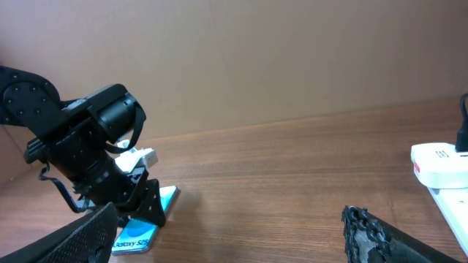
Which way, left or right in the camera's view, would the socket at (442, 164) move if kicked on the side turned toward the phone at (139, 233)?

Right

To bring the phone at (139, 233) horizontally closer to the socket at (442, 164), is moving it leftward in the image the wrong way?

Yes

